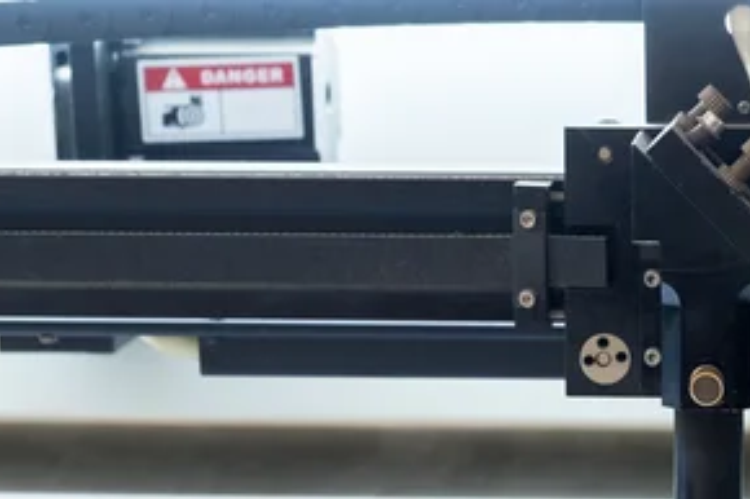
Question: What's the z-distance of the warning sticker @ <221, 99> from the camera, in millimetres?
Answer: Looks like 1258mm.

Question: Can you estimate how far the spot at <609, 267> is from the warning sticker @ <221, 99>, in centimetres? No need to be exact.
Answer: I'd say 48cm.

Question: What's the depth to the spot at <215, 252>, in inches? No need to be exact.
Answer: The camera is 33in from the spot at <215, 252>.

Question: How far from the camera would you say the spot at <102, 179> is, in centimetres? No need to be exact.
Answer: 84cm.

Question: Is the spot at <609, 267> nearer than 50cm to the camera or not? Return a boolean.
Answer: False

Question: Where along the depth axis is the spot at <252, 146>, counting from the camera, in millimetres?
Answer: Close to 1261mm.

